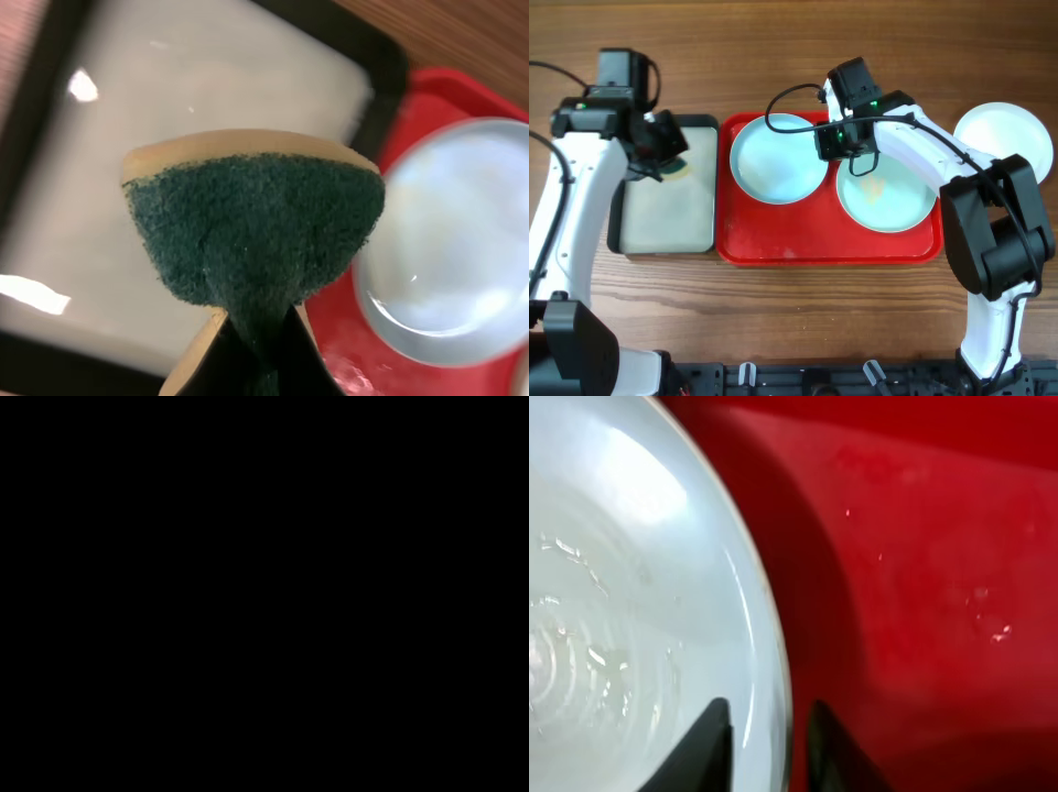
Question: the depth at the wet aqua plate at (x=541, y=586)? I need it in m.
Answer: 0.128 meters

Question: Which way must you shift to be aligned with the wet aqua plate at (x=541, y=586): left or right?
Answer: Left

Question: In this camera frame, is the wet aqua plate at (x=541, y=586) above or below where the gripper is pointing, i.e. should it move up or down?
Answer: Up

